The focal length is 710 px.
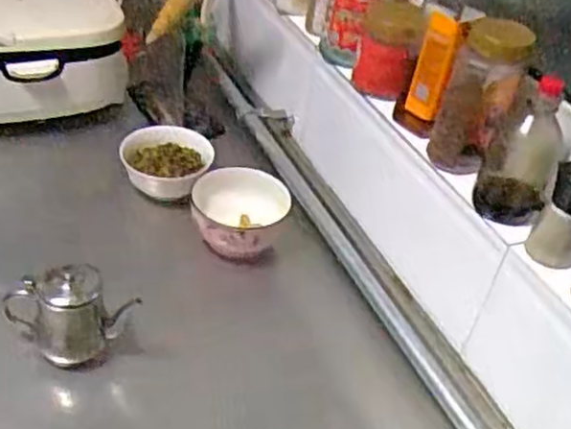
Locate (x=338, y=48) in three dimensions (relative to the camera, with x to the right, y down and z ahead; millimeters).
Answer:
(72, -223, 966)

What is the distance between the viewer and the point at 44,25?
1.06m

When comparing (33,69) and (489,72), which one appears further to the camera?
(33,69)

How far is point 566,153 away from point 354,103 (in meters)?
0.35

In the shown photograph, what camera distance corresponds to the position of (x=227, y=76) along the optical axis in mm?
1130

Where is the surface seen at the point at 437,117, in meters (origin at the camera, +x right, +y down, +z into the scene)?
(0.173, -0.110, 0.817)

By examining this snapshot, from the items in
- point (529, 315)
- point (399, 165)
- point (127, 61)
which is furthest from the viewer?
point (127, 61)

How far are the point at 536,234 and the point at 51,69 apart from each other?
722 millimetres

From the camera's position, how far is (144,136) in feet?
3.45

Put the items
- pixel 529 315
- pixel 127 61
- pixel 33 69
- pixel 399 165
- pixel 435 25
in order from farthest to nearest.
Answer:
pixel 127 61 → pixel 33 69 → pixel 399 165 → pixel 435 25 → pixel 529 315

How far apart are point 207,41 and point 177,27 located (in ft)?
0.16

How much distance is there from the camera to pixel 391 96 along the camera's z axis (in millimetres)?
892

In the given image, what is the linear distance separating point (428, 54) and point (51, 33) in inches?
22.42

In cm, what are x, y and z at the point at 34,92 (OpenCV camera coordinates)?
(-37.8, -18.4, 107.2)

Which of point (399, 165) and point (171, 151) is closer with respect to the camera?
point (399, 165)

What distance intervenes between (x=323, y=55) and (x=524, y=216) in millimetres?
401

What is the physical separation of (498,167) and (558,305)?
0.519ft

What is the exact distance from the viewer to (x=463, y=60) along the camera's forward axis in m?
0.78

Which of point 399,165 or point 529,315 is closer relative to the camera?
point 529,315

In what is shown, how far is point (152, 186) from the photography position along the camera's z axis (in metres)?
1.00

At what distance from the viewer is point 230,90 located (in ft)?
3.74

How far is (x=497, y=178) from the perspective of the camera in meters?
0.75

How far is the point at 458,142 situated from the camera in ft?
2.59
